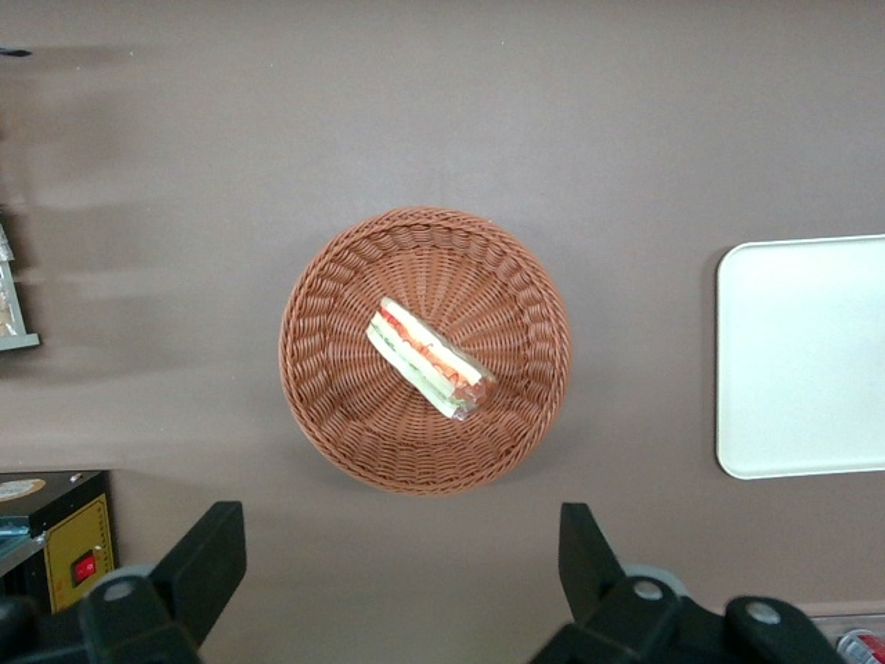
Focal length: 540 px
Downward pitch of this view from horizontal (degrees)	84
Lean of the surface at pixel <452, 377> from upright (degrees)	52
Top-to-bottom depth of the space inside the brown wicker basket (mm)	47
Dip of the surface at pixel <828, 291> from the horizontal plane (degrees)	1
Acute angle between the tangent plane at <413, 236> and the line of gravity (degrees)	30
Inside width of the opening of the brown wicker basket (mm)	277
